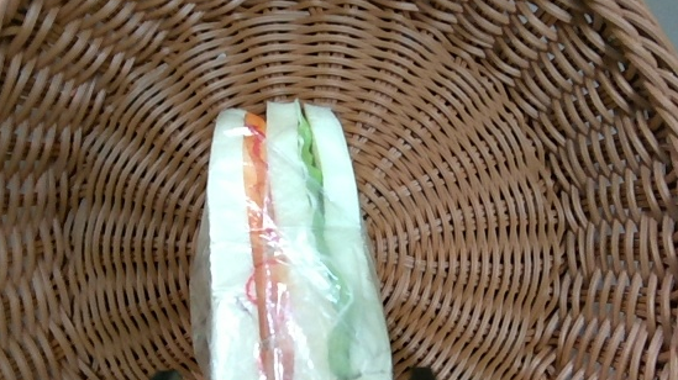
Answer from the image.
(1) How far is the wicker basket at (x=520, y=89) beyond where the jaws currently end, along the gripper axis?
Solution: 0.056 m.
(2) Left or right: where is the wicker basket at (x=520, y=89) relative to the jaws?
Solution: Right.
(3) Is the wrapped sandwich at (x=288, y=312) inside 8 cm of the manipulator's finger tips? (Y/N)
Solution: Y.
